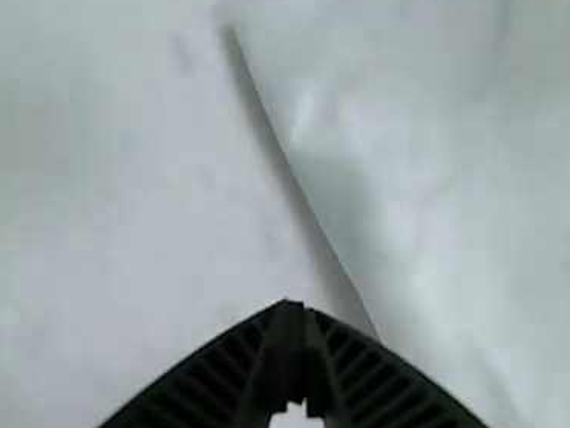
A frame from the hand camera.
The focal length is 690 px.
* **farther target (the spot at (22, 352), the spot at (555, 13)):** the spot at (22, 352)
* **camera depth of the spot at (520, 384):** 22.0 centimetres
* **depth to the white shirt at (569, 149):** 20.2 centimetres
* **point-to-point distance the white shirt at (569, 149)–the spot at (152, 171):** 12.5 centimetres
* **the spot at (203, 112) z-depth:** 20.8 centimetres
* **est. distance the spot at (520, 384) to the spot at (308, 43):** 12.7 centimetres
